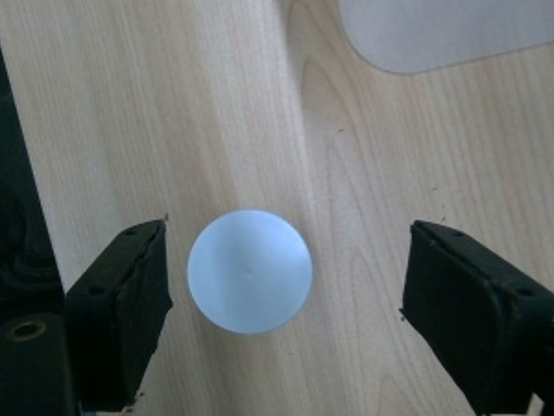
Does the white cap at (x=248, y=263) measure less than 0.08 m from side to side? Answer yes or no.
Yes.
